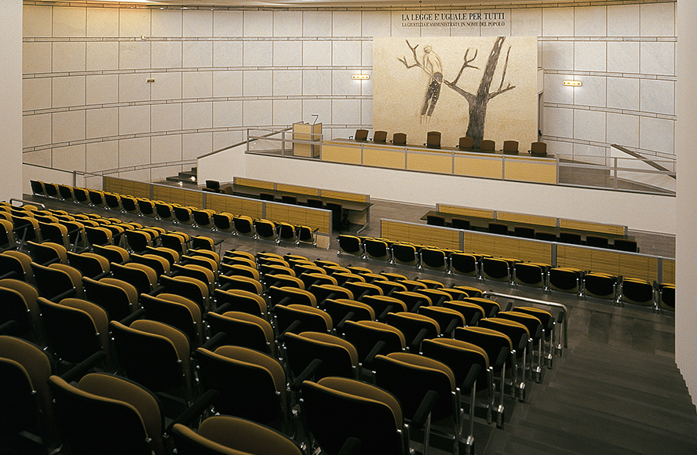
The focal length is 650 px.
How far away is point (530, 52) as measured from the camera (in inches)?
740

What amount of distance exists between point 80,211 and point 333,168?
681 cm

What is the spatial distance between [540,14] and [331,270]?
1456cm

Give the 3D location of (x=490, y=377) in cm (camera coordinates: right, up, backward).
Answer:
(94, -100, -435)

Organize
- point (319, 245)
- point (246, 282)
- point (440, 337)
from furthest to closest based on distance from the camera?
point (319, 245) > point (246, 282) > point (440, 337)

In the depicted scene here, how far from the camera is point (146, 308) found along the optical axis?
4.81 meters

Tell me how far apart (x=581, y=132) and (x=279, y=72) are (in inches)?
382

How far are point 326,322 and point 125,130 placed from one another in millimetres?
16147

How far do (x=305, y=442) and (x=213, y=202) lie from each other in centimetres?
1075

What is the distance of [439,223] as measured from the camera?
1379 cm

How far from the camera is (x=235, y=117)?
70.1 ft

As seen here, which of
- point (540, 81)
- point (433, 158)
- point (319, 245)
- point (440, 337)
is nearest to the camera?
point (440, 337)

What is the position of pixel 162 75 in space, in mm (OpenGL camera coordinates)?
(-5668, 4637, -19909)

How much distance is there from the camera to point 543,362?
6363 millimetres

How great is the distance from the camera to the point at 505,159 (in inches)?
619

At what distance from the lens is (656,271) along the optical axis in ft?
32.7

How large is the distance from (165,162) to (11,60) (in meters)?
8.43

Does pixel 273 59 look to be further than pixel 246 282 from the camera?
Yes

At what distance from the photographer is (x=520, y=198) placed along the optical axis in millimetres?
15544

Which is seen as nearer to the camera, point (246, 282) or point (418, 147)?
point (246, 282)

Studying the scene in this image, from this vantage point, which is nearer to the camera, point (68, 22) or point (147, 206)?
point (147, 206)

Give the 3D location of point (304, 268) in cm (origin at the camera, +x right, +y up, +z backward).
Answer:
(-55, -51, -811)

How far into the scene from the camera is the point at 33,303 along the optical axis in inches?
187
